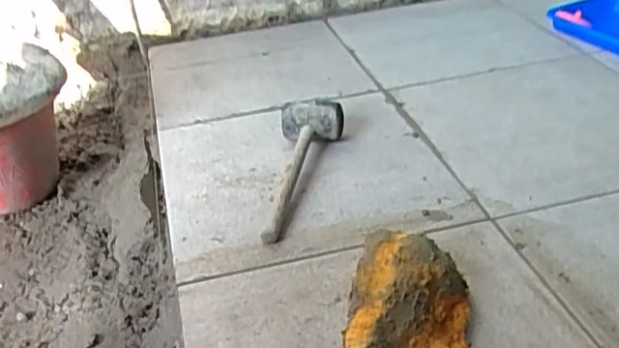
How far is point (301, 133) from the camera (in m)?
0.786
